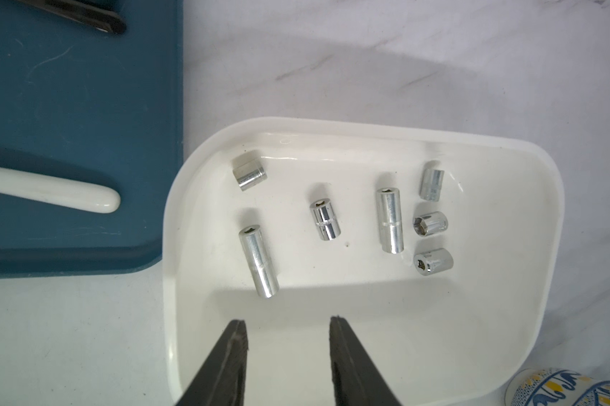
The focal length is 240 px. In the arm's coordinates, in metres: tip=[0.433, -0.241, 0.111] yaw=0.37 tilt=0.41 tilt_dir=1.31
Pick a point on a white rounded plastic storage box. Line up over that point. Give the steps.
White rounded plastic storage box: pixel (446, 330)
Where the gripper would land: (251, 252)
Error right in the image ≈ 0.159 m
Error up in the image ≈ -0.074 m
Image right, in the arm's axes = (cos(yaw), sin(yaw)) = (cos(0.37), sin(0.37)) = (0.932, 0.362)
Image up, in the arm's axes = (-sin(yaw), cos(yaw)) = (-0.362, 0.932)
Move = error right × image right + error up × image up = 0.159 × (0.932, 0.362) + (-0.074) × (-0.362, 0.932) = (0.175, -0.011) m
Target = tip + move = (0.433, -0.241) + (0.175, -0.011) = (0.608, -0.252) m
Length of the move = √(0.175² + (-0.011)²) = 0.175 m
Lined up before moving (within 0.02 m)? 0.175 ≥ 0.02, so no
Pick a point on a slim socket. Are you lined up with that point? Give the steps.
Slim socket: pixel (386, 195)
Where the gripper would land: (251, 252)
Error right in the image ≈ 0.103 m
Error up in the image ≈ 0.033 m
Image right, in the arm's axes = (cos(yaw), sin(yaw)) = (cos(0.37), sin(0.37)) = (0.932, 0.362)
Image up, in the arm's axes = (-sin(yaw), cos(yaw)) = (-0.362, 0.932)
Move = error right × image right + error up × image up = 0.103 × (0.932, 0.362) + 0.033 × (-0.362, 0.932) = (0.084, 0.068) m
Target = tip + move = (0.433, -0.241) + (0.084, 0.068) = (0.517, -0.173) m
Length of the move = √(0.084² + 0.068²) = 0.108 m
Lined up (within 0.02 m)? 0.108 ≥ 0.02, so no
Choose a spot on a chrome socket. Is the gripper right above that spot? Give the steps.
Chrome socket: pixel (433, 261)
Where the gripper would land: (251, 252)
Error right in the image ≈ 0.150 m
Error up in the image ≈ -0.021 m
Image right, in the arm's axes = (cos(yaw), sin(yaw)) = (cos(0.37), sin(0.37)) = (0.932, 0.362)
Image up, in the arm's axes = (-sin(yaw), cos(yaw)) = (-0.362, 0.932)
Move = error right × image right + error up × image up = 0.150 × (0.932, 0.362) + (-0.021) × (-0.362, 0.932) = (0.147, 0.035) m
Target = tip + move = (0.433, -0.241) + (0.147, 0.035) = (0.580, -0.206) m
Length of the move = √(0.147² + 0.035²) = 0.151 m
Lined up (within 0.02 m)? 0.151 ≥ 0.02, so no
